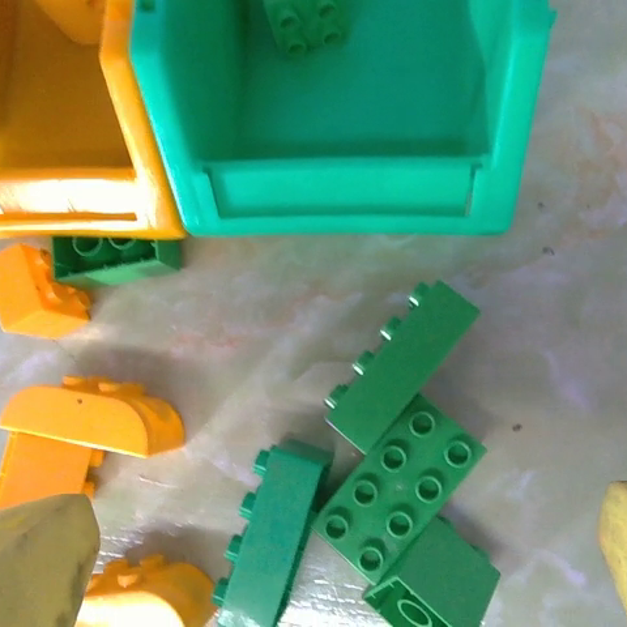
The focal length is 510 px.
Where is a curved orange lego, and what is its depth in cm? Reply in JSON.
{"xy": [154, 593], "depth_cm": 17.8}
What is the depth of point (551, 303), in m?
0.203
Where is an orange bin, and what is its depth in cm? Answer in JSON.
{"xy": [35, 143], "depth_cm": 24.1}
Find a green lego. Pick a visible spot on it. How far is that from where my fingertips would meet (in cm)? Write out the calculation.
Where the fingertips would meet: at (346, 513), depth ≈ 9.3 cm
Green lego: at (366, 405), depth ≈ 17.6 cm
Ahead = object depth - fingertip depth = 17.6 - 9.3 = 8.3 cm
Right of the fingertips ≈ 0.8 cm
Down from the fingertips ≈ -0.5 cm
Total distance = sqrt(ahead^2 + right^2 + down^2) = sqrt(8.3^2 + 0.8^2 + (-0.5)^2) = 8.4 cm
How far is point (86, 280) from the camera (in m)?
0.213
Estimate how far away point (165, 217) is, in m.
0.190
